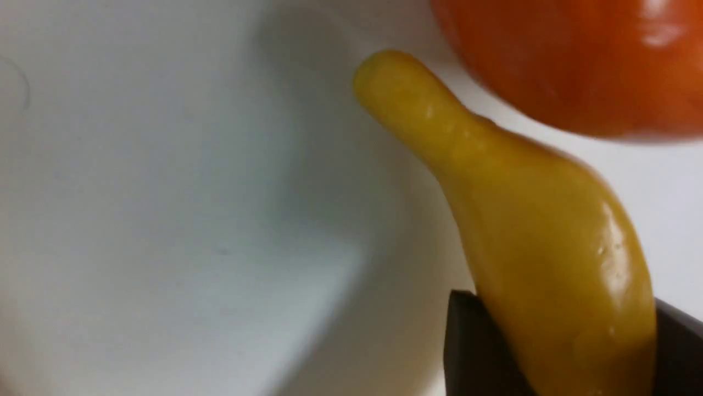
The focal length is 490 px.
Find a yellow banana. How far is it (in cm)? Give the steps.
Pixel: (528, 220)
Edges: (465, 253), (596, 173)
Apparent span = √((596 − 465)² + (253 − 173)²) = 153 px
Real span ≈ 2.7 cm
Depth = focal length × real span ÷ apparent span = 490 × 2.7 ÷ 153 = 8.6 cm
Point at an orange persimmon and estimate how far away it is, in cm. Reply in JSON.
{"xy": [576, 61], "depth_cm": 7.6}
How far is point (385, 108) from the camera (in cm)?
9.4
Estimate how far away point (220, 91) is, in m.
0.107
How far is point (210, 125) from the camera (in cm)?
11.0
